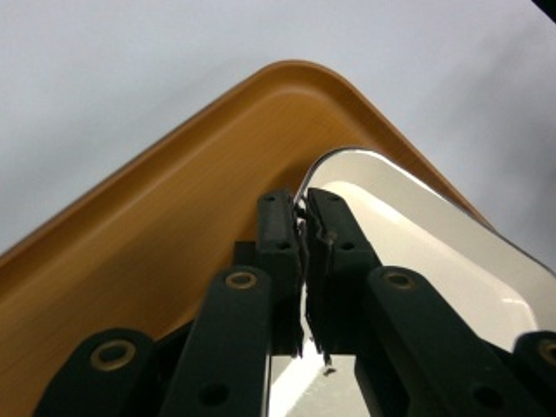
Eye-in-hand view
<question>Say the depth of the tray at <155, 216>. In mm, please. A rough figure will do.</question>
<answer>The tray at <155, 216> sits about 142 mm away.</answer>
<question>What's the 3D distance the point at <99, 44> to the tray at <155, 216>, in mm? A rough figure will do.</question>
<answer>Somewhere around 83 mm.</answer>
<question>is the point at <197, 79> nearer to camera compared to the point at <129, 191></question>
<answer>No.</answer>
<question>Verify: the point at <99, 44> has smaller depth from the camera than the point at <405, 49>.</question>
<answer>Yes.</answer>
<question>What distance separates the point at <131, 110> from the camera, in mm? A rough figure will do.</question>
<answer>It's about 156 mm away.</answer>
<question>For the point at <289, 58> and the point at <16, 80>, whose distance to the camera is larger?</question>
<answer>The more distant is the point at <289, 58>.</answer>
